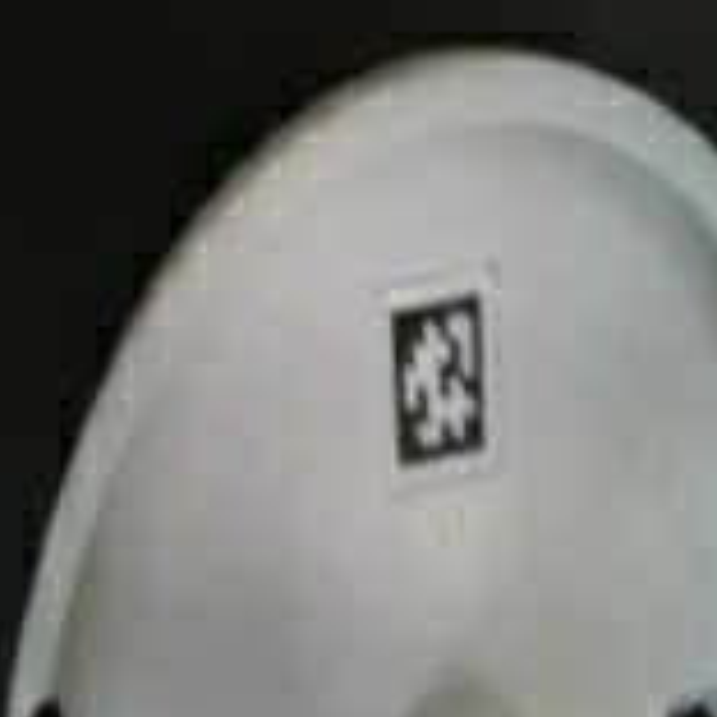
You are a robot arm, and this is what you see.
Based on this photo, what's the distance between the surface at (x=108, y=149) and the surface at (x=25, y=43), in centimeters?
~1.8cm
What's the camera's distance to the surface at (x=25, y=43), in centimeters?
~13.6cm
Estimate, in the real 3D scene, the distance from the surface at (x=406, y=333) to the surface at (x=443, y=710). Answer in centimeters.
~5.1cm
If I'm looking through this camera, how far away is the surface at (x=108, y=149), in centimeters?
~14.1cm
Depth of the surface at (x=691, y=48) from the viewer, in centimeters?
~15.9cm
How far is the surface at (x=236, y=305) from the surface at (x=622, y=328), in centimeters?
~8.4cm
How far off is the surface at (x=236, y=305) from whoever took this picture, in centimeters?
~14.6cm
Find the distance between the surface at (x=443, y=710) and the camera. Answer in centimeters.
~16.7cm
